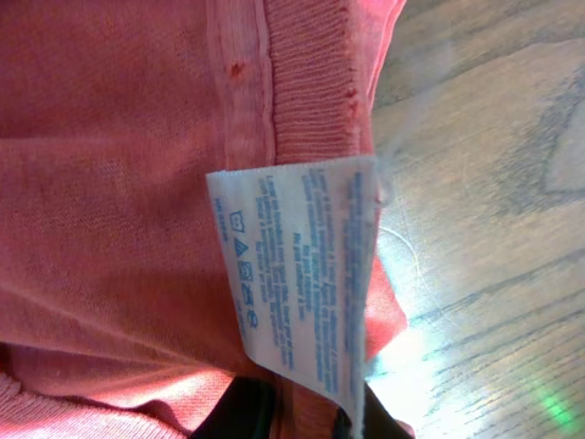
Operator: Point (x=74, y=345) is how far from point (x=455, y=259) (millimeters)?
Robot: 119 millimetres or so.
Operator: Depth reading at point (x=201, y=155) (millimeters)?
Robot: The depth is 96 millimetres.
Operator: Which of these two is further from the camera: point (x=538, y=178), point (x=74, y=345)?
Robot: Point (x=538, y=178), it's more distant.
Operator: Need the closer of point (x=417, y=206) and point (x=5, y=123) to the camera.
Robot: Point (x=5, y=123) is nearer the lens.
